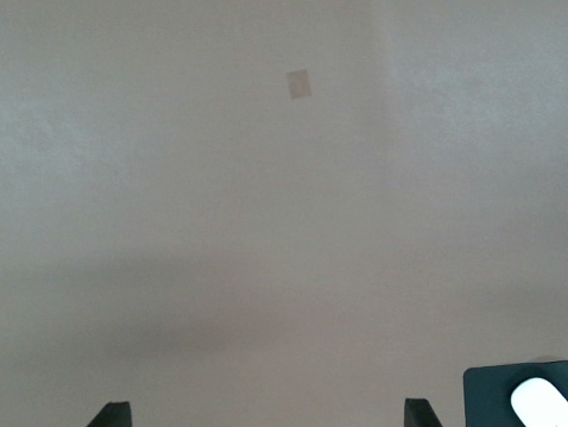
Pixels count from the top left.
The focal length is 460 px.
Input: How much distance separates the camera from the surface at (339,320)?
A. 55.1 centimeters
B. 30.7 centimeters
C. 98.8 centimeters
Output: A
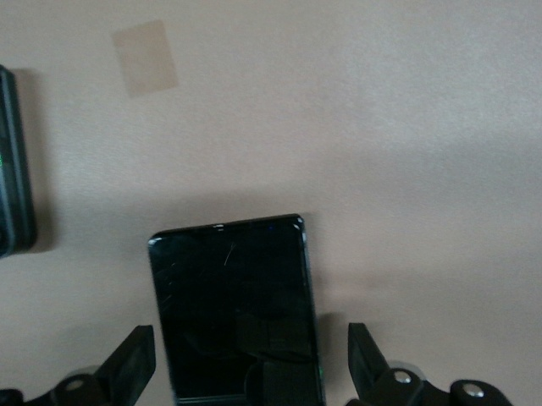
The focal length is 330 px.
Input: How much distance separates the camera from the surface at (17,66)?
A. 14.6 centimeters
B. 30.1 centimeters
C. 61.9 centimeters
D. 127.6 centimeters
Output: A
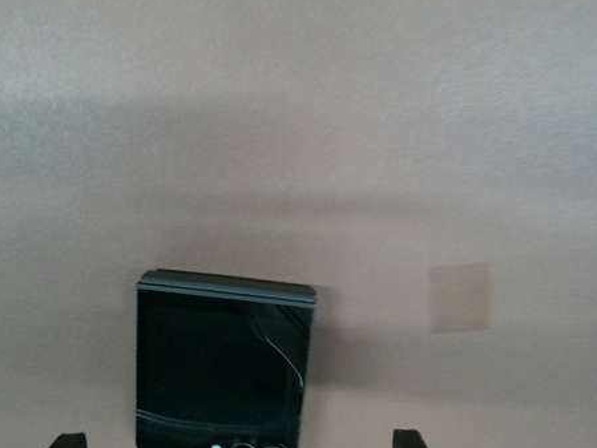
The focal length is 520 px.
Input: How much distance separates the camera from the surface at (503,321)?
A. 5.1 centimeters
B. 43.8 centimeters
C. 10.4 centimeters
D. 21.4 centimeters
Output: D
